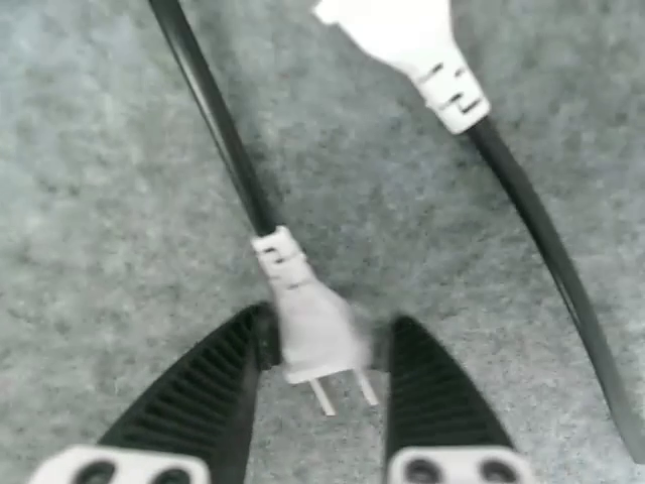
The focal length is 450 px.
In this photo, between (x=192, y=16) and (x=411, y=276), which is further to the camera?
(x=411, y=276)

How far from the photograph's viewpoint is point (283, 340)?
115 millimetres

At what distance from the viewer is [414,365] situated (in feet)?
0.335

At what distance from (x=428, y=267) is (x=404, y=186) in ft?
0.077

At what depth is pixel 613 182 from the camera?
11.0cm

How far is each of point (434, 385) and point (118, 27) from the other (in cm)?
10.1

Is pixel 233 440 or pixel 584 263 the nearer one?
pixel 233 440

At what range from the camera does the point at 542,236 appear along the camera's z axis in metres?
0.111

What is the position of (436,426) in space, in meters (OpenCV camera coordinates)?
(0.020, 0.034, 0.085)

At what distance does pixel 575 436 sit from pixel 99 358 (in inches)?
5.74

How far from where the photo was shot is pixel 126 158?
0.108 m

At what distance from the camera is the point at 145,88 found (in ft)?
0.335

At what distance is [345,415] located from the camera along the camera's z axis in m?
0.139

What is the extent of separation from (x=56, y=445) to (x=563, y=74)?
0.177 metres

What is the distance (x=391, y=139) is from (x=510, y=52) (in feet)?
0.101

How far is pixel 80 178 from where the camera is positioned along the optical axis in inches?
4.35

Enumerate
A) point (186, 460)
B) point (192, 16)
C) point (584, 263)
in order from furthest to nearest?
point (584, 263), point (192, 16), point (186, 460)

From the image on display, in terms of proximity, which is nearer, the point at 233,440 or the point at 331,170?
the point at 233,440

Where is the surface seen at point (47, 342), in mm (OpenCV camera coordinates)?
(-80, 28, 129)

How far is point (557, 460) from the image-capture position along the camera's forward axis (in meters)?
0.146

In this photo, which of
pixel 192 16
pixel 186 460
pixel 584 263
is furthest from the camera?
pixel 584 263

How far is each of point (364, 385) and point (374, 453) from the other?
3.6cm

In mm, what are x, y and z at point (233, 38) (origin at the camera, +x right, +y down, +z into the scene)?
(-21, -44, 98)
